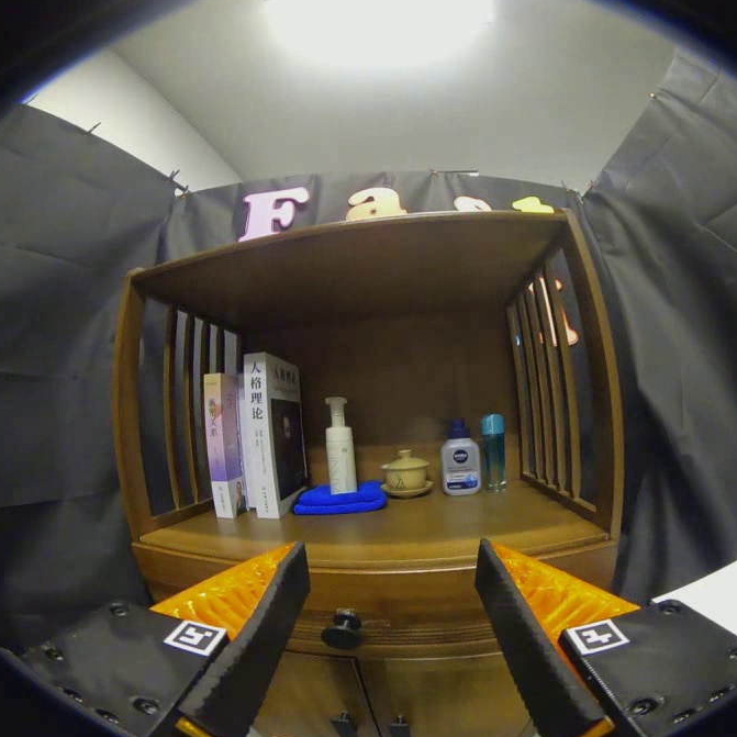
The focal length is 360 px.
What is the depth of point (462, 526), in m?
0.40
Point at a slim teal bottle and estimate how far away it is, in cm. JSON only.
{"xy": [491, 425], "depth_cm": 55.6}
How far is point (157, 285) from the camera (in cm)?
38.3
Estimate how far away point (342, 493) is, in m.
0.50
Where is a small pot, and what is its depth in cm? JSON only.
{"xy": [408, 477], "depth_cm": 55.8}
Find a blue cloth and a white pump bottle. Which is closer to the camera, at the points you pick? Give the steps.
Blue cloth: pixel (320, 502), depth ≈ 49.2 cm
White pump bottle: pixel (339, 433), depth ≈ 56.2 cm
Depths: 49.2 < 56.2
Closer: blue cloth
